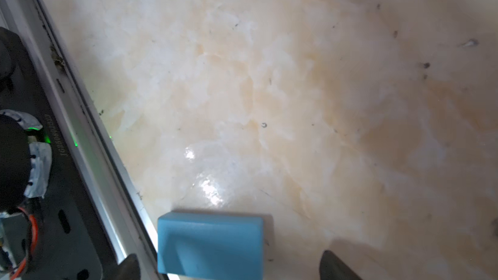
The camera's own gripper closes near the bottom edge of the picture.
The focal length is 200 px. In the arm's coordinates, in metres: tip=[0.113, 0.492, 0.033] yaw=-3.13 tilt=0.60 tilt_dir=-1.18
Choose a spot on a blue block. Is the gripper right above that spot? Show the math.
Blue block: pixel (210, 246)
Spot straight below the gripper: (230, 261)
Offset right in the image ≈ -0.011 m
Offset up in the image ≈ 0.006 m
Image right, in the arm's axes = (cos(yaw), sin(yaw)) = (cos(-3.13), sin(-3.13)) = (-1.000, -0.012)
Image up, in the arm's axes = (-sin(yaw), cos(yaw)) = (0.012, -1.000)
Move = offset right × image right + offset up × image up = -0.011 × (-1.000, -0.012) + 0.006 × (0.012, -1.000) = (0.011, -0.006) m
New position = tip + move = (0.113, 0.492) + (0.011, -0.006) = (0.124, 0.486) m
Distance to move = √(0.011² + (-0.006)²) = 0.013 m
Lined up (within 0.02 m)? 0.013 < 0.02, so yes
